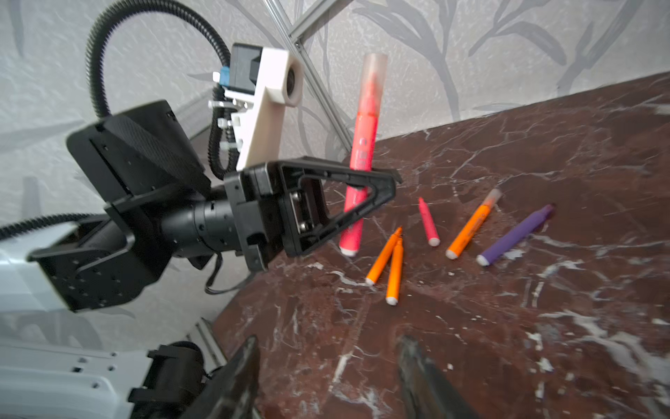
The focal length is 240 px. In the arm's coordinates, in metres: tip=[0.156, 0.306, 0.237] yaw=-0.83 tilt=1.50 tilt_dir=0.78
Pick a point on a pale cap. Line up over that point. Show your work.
Pale cap: pixel (375, 72)
Going straight down, the gripper lands: below the picture
Gap right in the picture ≈ 0.075 m
Gap up in the picture ≈ 0.121 m
Picture right, in the arm's axes = (cos(yaw), sin(yaw)) = (cos(-0.83), sin(-0.83)) = (0.675, -0.738)
Picture up, in the arm's axes = (-sin(yaw), cos(yaw)) = (0.738, 0.675)
Move = gap right × picture right + gap up × picture up = 0.075 × (0.675, -0.738) + 0.121 × (0.738, 0.675) = (0.140, 0.026) m
Target = tip + move = (0.156, 0.306) + (0.140, 0.026) = (0.296, 0.332) m
Distance to move = √(0.140² + 0.026²) = 0.142 m
Lined up to begin with (within 0.02 m)? 0.142 ≥ 0.02, so no
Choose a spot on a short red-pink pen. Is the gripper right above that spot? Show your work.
Short red-pink pen: pixel (428, 222)
Going straight down, the gripper lands: below the picture
Gap right in the picture ≈ 0.075 m
Gap up in the picture ≈ 0.279 m
Picture right, in the arm's axes = (cos(yaw), sin(yaw)) = (cos(-0.83), sin(-0.83)) = (0.675, -0.738)
Picture up, in the arm's axes = (-sin(yaw), cos(yaw)) = (0.738, 0.675)
Move = gap right × picture right + gap up × picture up = 0.075 × (0.675, -0.738) + 0.279 × (0.738, 0.675) = (0.257, 0.133) m
Target = tip + move = (0.156, 0.306) + (0.257, 0.133) = (0.413, 0.439) m
Distance to move = √(0.257² + 0.133²) = 0.289 m
Lined up (within 0.02 m)? 0.289 ≥ 0.02, so no
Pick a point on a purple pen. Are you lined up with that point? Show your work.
Purple pen: pixel (515, 236)
Going straight down, the gripper lands: below the picture
Gap right in the picture ≈ 0.156 m
Gap up in the picture ≈ 0.190 m
Picture right, in the arm's axes = (cos(yaw), sin(yaw)) = (cos(-0.83), sin(-0.83)) = (0.675, -0.738)
Picture up, in the arm's axes = (-sin(yaw), cos(yaw)) = (0.738, 0.675)
Move = gap right × picture right + gap up × picture up = 0.156 × (0.675, -0.738) + 0.190 × (0.738, 0.675) = (0.246, 0.013) m
Target = tip + move = (0.156, 0.306) + (0.246, 0.013) = (0.402, 0.319) m
Distance to move = √(0.246² + 0.013²) = 0.246 m
Lined up (within 0.02 m)? 0.246 ≥ 0.02, so no
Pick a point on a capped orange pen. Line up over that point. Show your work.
Capped orange pen: pixel (471, 226)
Going straight down, the gripper lands: below the picture
Gap right in the picture ≈ 0.123 m
Gap up in the picture ≈ 0.233 m
Picture right, in the arm's axes = (cos(yaw), sin(yaw)) = (cos(-0.83), sin(-0.83)) = (0.675, -0.738)
Picture up, in the arm's axes = (-sin(yaw), cos(yaw)) = (0.738, 0.675)
Move = gap right × picture right + gap up × picture up = 0.123 × (0.675, -0.738) + 0.233 × (0.738, 0.675) = (0.255, 0.067) m
Target = tip + move = (0.156, 0.306) + (0.255, 0.067) = (0.411, 0.373) m
Distance to move = √(0.255² + 0.067²) = 0.264 m
Lined up to begin with (within 0.02 m)? 0.264 ≥ 0.02, so no
